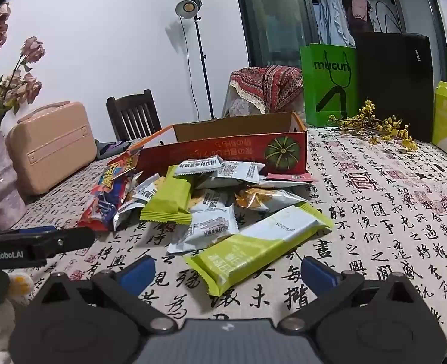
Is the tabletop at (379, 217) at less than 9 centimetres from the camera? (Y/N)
N
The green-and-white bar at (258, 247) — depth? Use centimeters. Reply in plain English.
I'd estimate 18.8 centimetres.
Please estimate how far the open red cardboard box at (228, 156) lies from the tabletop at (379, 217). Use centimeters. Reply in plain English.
Looks like 24.8 centimetres.
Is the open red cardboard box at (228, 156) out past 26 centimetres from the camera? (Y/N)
Y
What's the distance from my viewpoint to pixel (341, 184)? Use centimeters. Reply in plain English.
The depth is 30.9 centimetres.
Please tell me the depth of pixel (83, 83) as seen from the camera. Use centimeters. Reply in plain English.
Depth: 83.8 centimetres.
